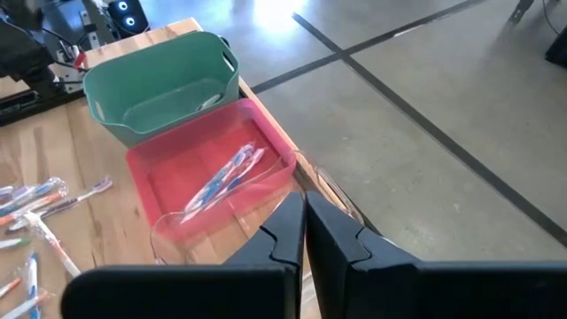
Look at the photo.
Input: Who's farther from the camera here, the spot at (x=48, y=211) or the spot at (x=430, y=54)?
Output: Probably the spot at (x=430, y=54).
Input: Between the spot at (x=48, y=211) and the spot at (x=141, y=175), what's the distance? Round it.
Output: About 0.18 meters apart.
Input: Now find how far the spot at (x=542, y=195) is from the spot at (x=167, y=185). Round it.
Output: Looks like 1.74 meters.
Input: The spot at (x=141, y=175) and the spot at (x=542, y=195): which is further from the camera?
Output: the spot at (x=542, y=195)
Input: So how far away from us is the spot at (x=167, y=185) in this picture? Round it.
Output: That's 0.54 meters.
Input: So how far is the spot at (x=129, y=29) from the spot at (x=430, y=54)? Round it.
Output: ~2.20 meters
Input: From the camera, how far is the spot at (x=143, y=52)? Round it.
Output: It's about 0.58 meters away.
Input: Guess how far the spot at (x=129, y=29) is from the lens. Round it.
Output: I'd estimate 2.11 meters.
